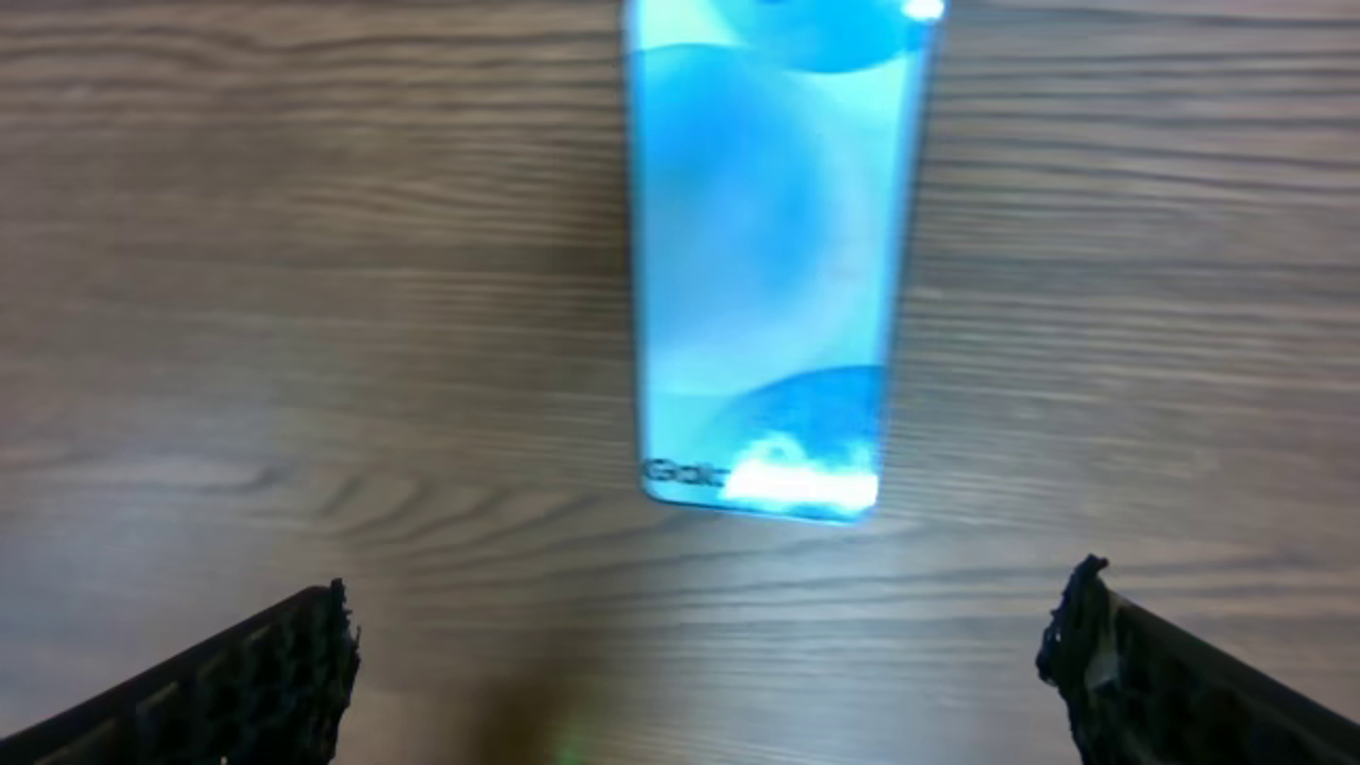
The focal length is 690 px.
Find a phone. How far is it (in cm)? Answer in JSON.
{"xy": [776, 83], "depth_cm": 17.4}
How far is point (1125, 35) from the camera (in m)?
0.163
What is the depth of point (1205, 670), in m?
0.068
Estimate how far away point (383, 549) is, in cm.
28.4
